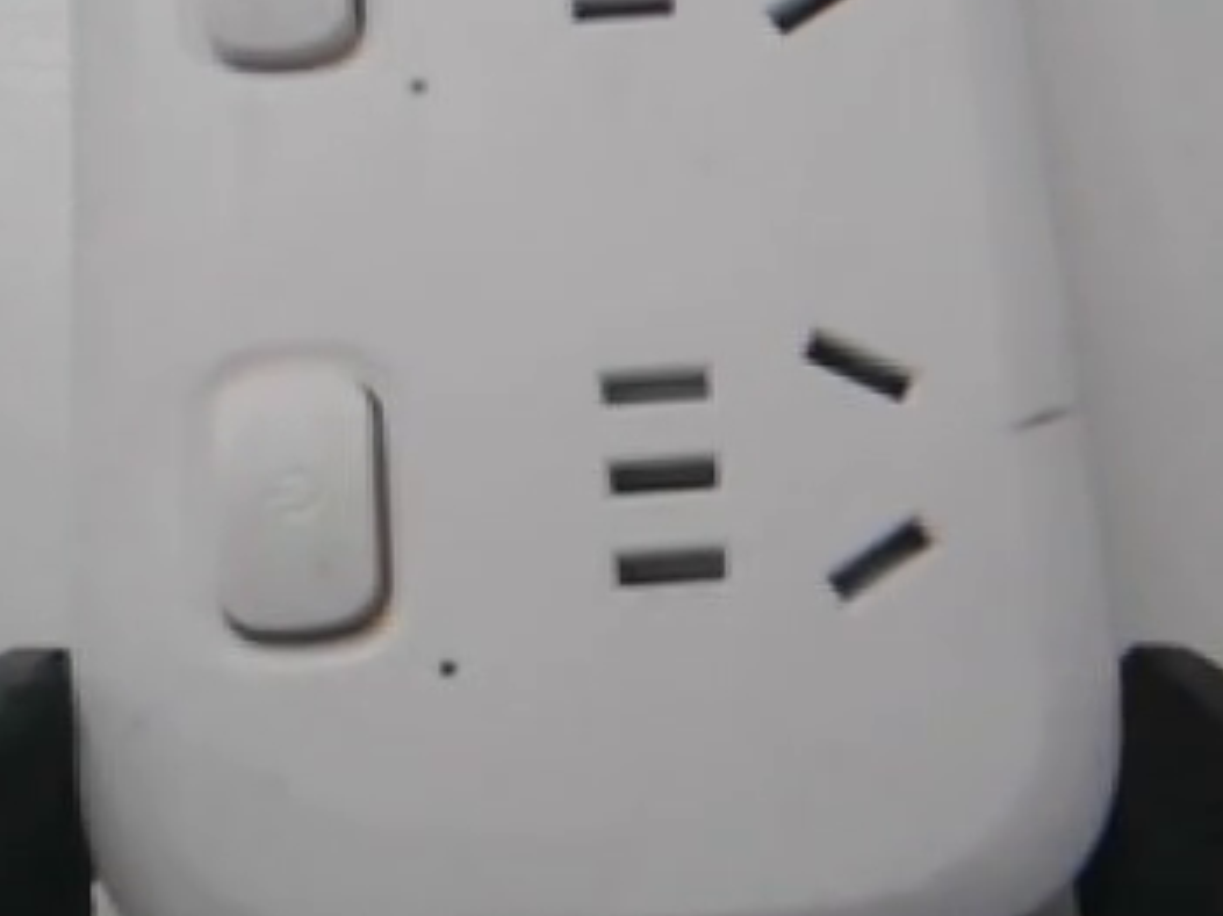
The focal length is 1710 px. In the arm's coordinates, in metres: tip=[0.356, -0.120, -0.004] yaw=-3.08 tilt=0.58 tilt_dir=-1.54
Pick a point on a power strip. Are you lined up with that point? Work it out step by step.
Power strip: pixel (594, 259)
Spot straight below the gripper: (610, 846)
Error right in the image ~ -0.002 m
Error up in the image ~ 0.040 m
Image right, in the arm's axes = (cos(yaw), sin(yaw)) = (cos(-3.08), sin(-3.08)) = (-0.998, -0.062)
Image up, in the arm's axes = (-sin(yaw), cos(yaw)) = (0.062, -0.998)
Move = error right * image right + error up * image up = -0.002 * (-0.998, -0.062) + 0.040 * (0.062, -0.998) = (0.004, -0.040) m
Goal = tip + move = (0.356, -0.120) + (0.004, -0.040) = (0.360, -0.160) m
Distance to move = sqrt(0.004**2 + (-0.040)**2) = 0.040 m
Lined up (within 0.02 m)? 0.040 >= 0.02, so no
